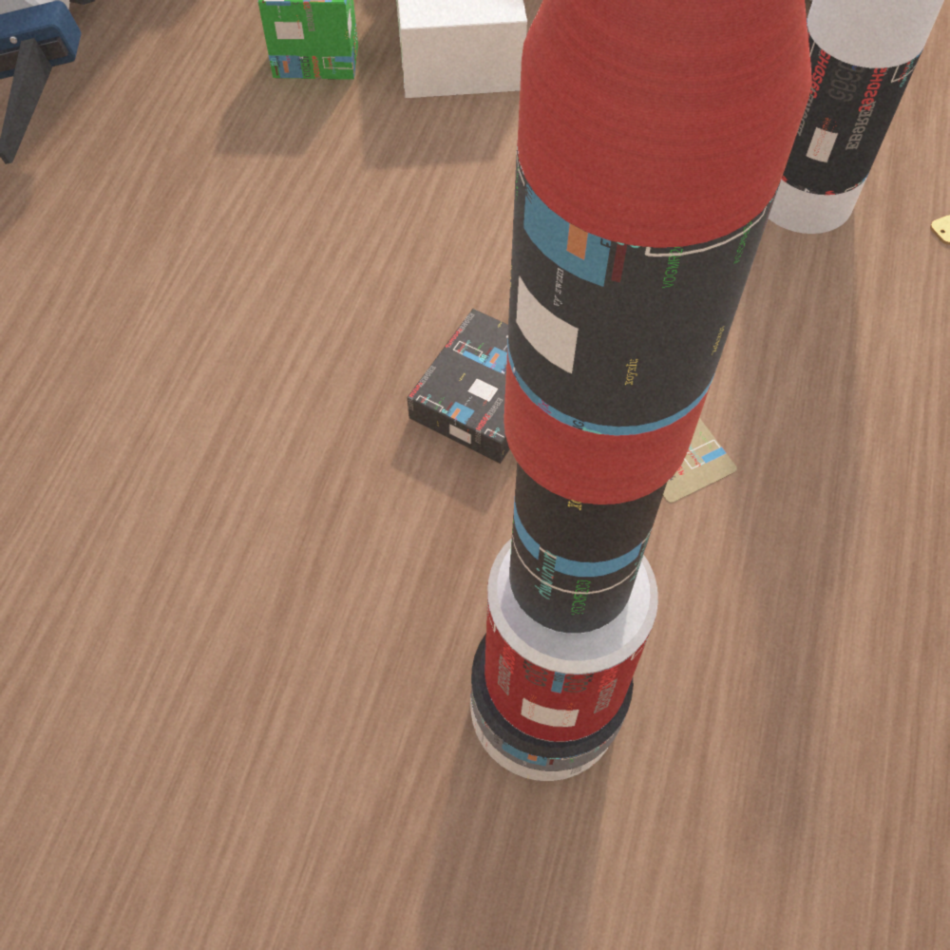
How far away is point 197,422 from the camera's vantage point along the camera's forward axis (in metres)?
0.712

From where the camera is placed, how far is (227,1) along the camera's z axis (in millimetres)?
931

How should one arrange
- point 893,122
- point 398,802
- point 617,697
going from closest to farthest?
point 617,697 < point 398,802 < point 893,122

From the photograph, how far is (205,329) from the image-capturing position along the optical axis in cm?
75.1

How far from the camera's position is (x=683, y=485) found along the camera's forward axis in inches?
27.06

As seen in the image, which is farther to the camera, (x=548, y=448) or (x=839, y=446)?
(x=839, y=446)

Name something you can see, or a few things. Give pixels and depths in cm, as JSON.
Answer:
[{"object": "box", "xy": [467, 388], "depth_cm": 69.4}]

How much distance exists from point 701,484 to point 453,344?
0.189m

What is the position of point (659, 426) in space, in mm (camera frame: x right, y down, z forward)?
(51, -13, 290)

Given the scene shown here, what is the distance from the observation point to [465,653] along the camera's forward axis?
0.631 metres

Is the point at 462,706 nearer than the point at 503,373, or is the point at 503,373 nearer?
the point at 462,706

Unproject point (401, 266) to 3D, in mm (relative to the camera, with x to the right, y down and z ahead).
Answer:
(-54, -154, 780)

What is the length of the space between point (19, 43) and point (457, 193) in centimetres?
33.8

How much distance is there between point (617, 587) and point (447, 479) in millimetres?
293

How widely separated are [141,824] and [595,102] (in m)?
0.505

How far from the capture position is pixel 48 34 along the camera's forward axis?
2.533 ft

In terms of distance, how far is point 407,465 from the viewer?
0.695 metres

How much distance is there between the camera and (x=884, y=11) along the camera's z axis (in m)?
0.635
